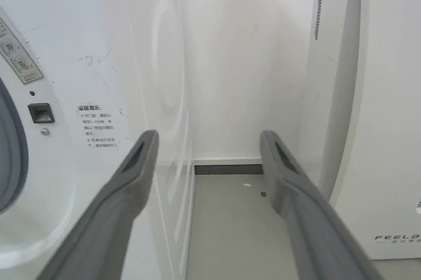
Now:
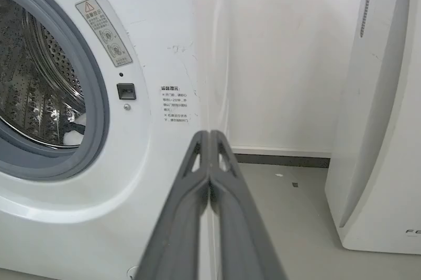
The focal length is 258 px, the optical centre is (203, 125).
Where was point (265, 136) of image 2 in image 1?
[230, 145]
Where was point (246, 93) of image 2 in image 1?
[207, 102]
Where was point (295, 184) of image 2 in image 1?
[263, 194]
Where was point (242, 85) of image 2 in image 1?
[203, 94]
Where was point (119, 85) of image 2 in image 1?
[31, 106]
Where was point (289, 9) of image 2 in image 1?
[244, 13]
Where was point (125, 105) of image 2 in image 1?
[43, 130]
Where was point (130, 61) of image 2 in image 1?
[41, 76]
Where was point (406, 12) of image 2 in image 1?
[358, 11]
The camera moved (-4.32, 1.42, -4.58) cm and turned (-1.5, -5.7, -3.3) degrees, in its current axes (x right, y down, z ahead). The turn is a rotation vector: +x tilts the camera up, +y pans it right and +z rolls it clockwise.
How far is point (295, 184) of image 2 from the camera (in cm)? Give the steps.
Match in image 1: (263, 194)
Lens distortion: small
Without the rotation = (263, 194) rotated by (1.5, 5.7, 3.3) degrees = (286, 193)
Shift in x = 286 - 295 = -9 px, too small to triangulate
Depth by eye ~ 84.3 cm
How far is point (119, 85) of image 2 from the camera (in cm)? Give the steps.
Match in image 1: (31, 106)
Lens distortion: small
Without the rotation = (31, 106) rotated by (1.5, 5.7, 3.3) degrees = (67, 92)
Shift in x = 67 - 119 = -52 px
Pixels from centre = 67 - 203 = -136 px
Depth = (focal length * move right - pixels from centre * move ahead) / shift = (258 * (-4.32) - (-136) * (-4.58)) / (-52) = (-1114.56 - 622.88) / (-52) = -1737.44 / (-52) = 33.4 cm
